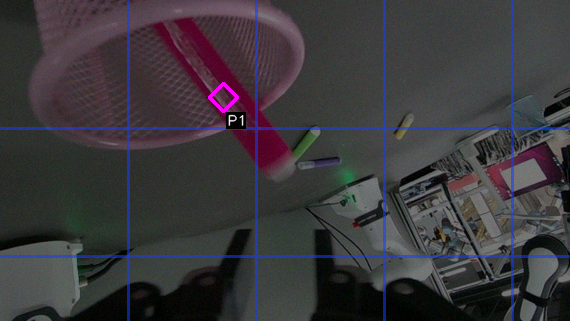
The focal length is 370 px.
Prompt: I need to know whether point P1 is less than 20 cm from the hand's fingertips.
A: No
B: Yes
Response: B

